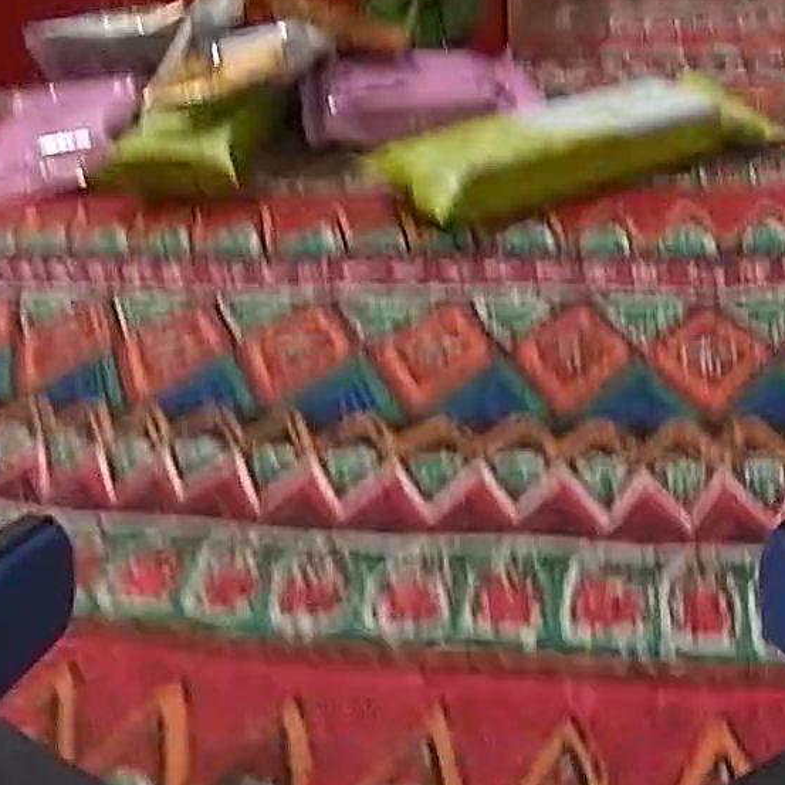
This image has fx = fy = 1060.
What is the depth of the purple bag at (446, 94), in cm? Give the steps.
Physical span ≈ 9.1 cm
Opposite edges: (303, 106), (536, 87)
Span in pixels = √((536 - 303)² + (106 - 87)²) = 234 px
Distance from the camera = focal length · physical span / span in pixels = 1060 · 9.1 / 234 = 41.2 cm
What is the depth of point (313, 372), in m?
0.268
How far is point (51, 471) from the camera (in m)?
0.235
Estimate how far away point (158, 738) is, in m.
0.165
